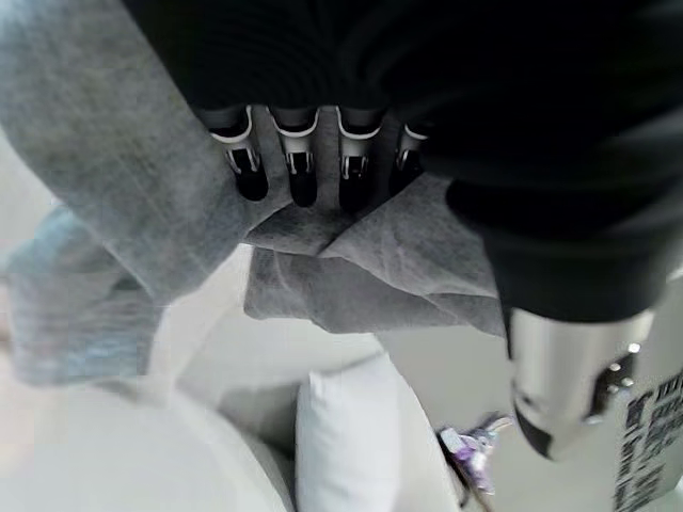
is the point at <346, 304> closer than 41 centimetres to the camera
yes
Estimate the distance from the camera to the point at <175, 205>. Round it. Spell it out.
thirteen centimetres
is the camera less than 20 centimetres away from the point at <339, 99>
yes
Hey, which is nearer the camera, the point at <455, 221> or the point at <211, 176>?
the point at <455, 221>
how far away is the point at <342, 233> from the camera in this shot
Round it. Spell it out.
fifteen centimetres
If I'm looking through this camera, how far away is the point at <136, 61>? Round it. Spell it out.
nine centimetres
